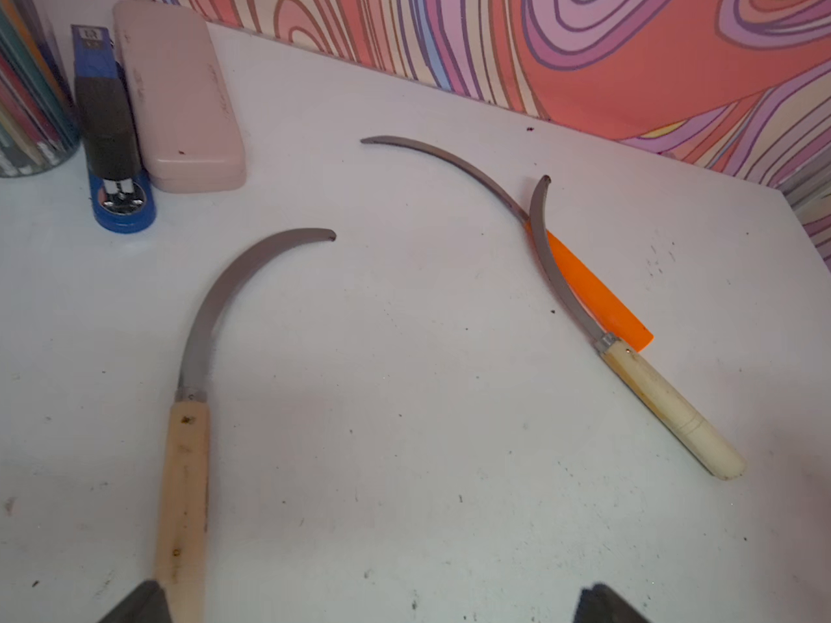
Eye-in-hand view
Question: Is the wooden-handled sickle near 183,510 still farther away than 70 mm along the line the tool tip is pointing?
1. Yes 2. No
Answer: 1

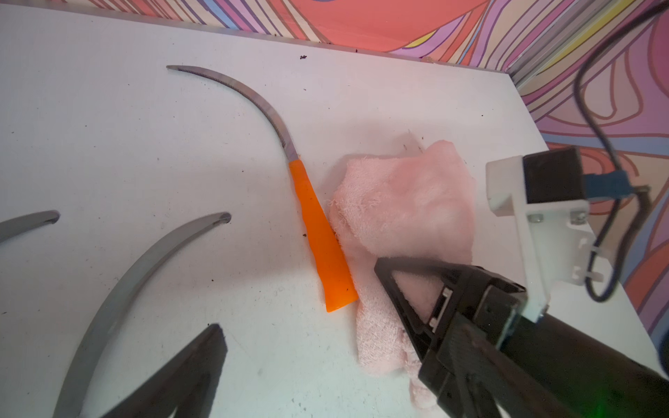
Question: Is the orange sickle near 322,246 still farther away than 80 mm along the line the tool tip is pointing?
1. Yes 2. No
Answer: 1

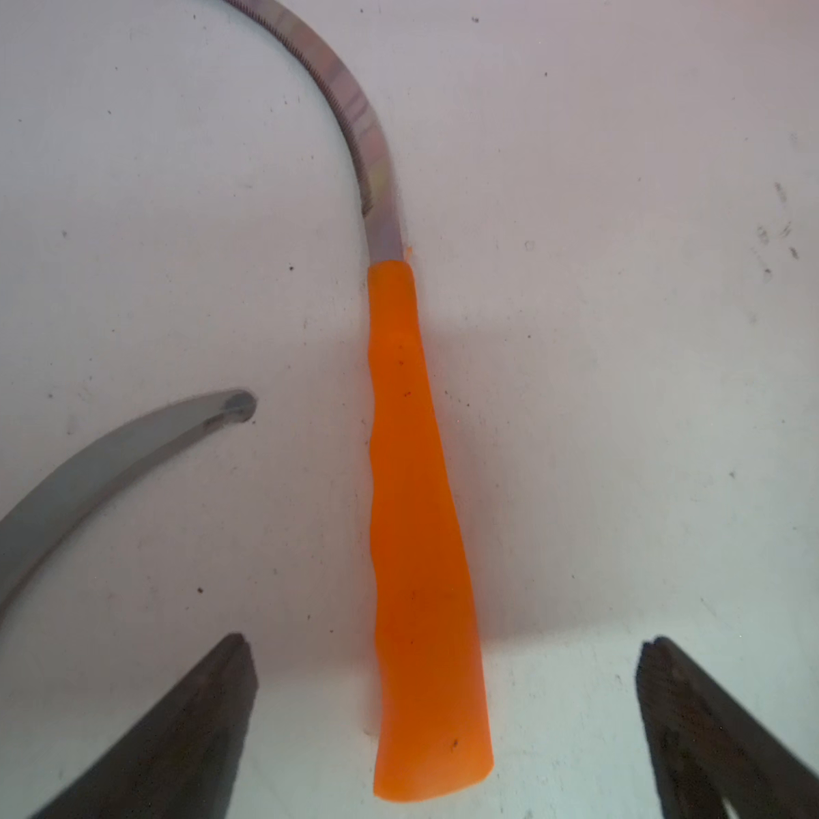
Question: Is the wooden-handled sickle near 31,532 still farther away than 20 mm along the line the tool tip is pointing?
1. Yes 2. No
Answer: 1

